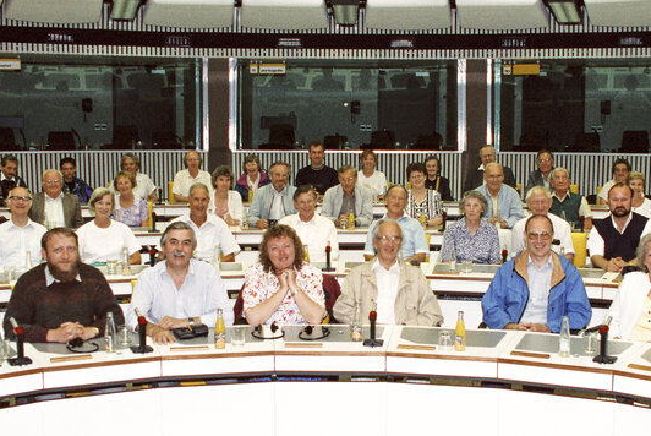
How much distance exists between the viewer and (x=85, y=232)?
7.33m

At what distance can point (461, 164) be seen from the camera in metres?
12.8

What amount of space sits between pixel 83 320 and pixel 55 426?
0.87 metres

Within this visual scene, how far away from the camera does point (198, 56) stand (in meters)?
12.6

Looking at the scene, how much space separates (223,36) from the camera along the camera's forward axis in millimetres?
11160

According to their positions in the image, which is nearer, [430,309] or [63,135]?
[430,309]

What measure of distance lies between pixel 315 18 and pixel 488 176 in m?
3.13

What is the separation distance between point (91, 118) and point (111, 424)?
10.5 m

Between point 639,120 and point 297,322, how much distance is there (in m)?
9.95

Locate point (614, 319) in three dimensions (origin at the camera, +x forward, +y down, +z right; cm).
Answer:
(527, 62, 176)

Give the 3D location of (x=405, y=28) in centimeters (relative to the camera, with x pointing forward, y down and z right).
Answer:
(1080, -234, 99)

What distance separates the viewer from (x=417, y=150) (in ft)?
42.8

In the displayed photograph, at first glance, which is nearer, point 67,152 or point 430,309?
point 430,309

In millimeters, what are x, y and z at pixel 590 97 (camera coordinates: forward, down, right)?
(13754, -1915, 4208)

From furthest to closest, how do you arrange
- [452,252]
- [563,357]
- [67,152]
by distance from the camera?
1. [67,152]
2. [452,252]
3. [563,357]

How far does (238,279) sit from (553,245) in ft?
9.42

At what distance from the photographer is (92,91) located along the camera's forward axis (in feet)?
47.3

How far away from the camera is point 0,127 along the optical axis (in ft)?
42.0

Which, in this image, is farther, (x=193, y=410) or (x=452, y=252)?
(x=452, y=252)

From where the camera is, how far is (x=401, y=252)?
7299 millimetres

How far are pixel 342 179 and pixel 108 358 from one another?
4.76 metres

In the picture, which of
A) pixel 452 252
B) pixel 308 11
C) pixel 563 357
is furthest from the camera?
pixel 308 11

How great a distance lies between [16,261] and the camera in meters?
7.32
